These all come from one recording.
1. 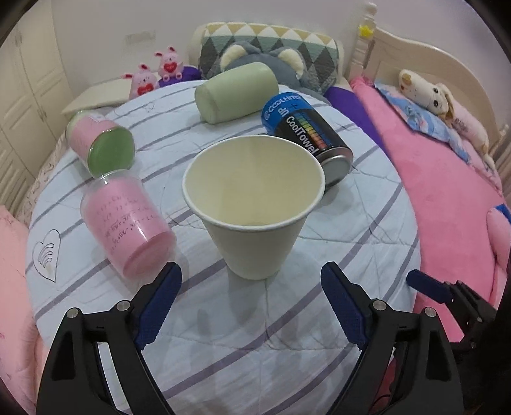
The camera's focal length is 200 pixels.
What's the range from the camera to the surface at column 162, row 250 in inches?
5.4 inches
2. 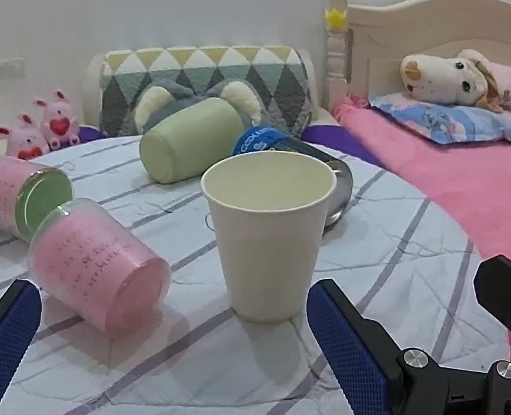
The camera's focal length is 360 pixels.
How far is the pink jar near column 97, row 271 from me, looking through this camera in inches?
6.9 inches
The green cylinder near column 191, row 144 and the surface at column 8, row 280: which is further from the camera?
The green cylinder near column 191, row 144
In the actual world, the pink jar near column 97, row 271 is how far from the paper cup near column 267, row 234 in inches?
3.5 inches
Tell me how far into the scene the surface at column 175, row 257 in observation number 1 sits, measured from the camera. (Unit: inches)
6.2 inches
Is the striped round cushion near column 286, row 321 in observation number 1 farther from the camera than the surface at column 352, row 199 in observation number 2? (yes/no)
No
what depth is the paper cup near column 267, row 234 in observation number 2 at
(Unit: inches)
6.9 inches
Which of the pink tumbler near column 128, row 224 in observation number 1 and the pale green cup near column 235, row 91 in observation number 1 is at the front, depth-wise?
The pink tumbler
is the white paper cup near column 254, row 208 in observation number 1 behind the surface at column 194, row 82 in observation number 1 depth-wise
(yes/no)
No
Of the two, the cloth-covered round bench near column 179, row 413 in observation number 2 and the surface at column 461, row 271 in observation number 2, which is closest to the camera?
The cloth-covered round bench near column 179, row 413 in observation number 2
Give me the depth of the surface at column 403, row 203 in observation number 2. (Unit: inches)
13.9 inches
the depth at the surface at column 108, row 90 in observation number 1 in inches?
34.7 inches
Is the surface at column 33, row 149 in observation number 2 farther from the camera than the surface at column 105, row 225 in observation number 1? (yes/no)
Yes
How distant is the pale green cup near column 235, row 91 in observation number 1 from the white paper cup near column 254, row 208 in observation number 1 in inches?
6.8 inches
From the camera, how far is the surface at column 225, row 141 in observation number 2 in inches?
15.5 inches
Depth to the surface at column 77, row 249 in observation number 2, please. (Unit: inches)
7.1 inches
